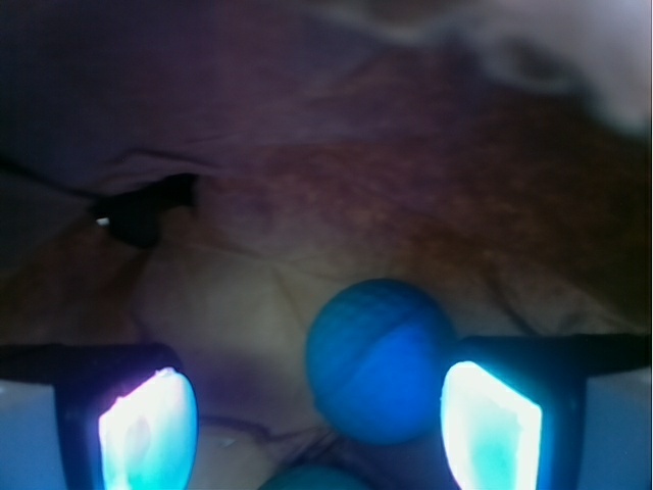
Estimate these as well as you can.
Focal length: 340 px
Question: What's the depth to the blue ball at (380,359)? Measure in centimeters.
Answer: The blue ball at (380,359) sits about 7.4 centimeters away.

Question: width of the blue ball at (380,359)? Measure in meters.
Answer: I'd say 0.033 meters.

